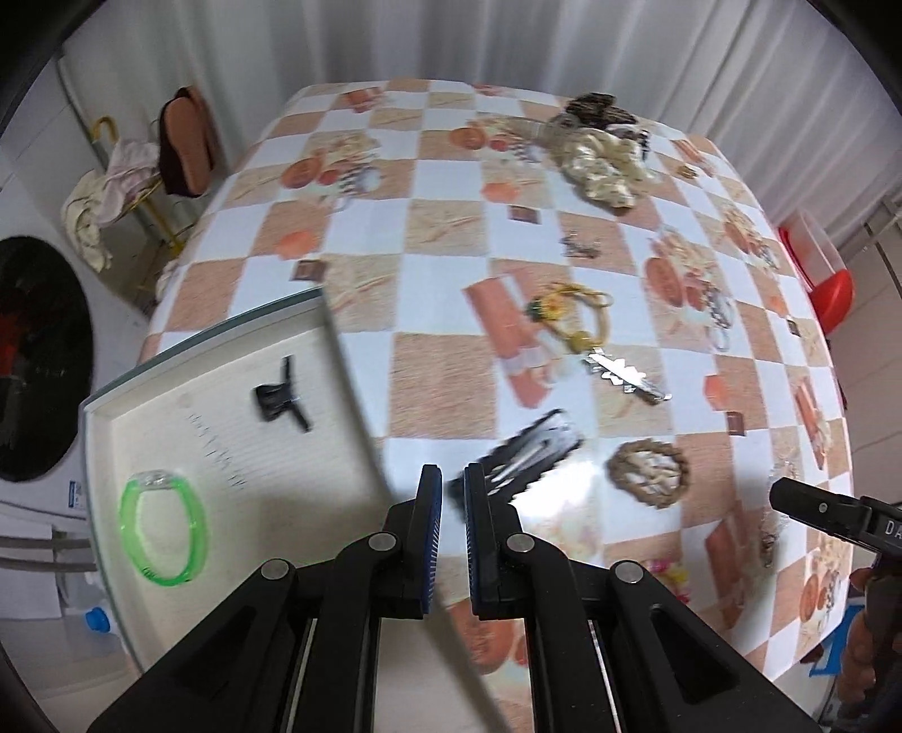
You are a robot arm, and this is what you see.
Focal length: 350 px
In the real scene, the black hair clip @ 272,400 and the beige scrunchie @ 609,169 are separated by 0.371m, point to point.
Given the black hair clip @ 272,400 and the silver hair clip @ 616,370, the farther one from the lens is the silver hair clip.
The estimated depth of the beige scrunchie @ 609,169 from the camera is 0.283m.
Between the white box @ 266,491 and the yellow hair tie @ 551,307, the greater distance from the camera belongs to the yellow hair tie.
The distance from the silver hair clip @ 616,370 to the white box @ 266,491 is 0.269m.
